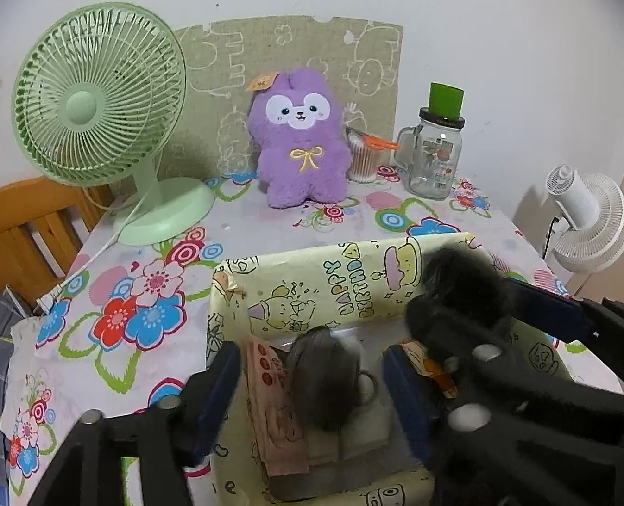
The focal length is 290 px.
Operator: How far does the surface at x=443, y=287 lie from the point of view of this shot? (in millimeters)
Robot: It's 101 millimeters away.
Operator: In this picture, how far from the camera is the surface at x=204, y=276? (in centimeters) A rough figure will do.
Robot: It's 30 centimeters away.
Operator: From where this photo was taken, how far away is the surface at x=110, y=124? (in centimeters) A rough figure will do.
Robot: 21 centimeters from the camera.
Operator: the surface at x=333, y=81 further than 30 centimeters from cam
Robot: yes
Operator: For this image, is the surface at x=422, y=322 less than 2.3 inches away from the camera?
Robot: no
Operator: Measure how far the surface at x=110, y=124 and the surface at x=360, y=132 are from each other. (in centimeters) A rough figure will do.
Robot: I'd say 37 centimeters.
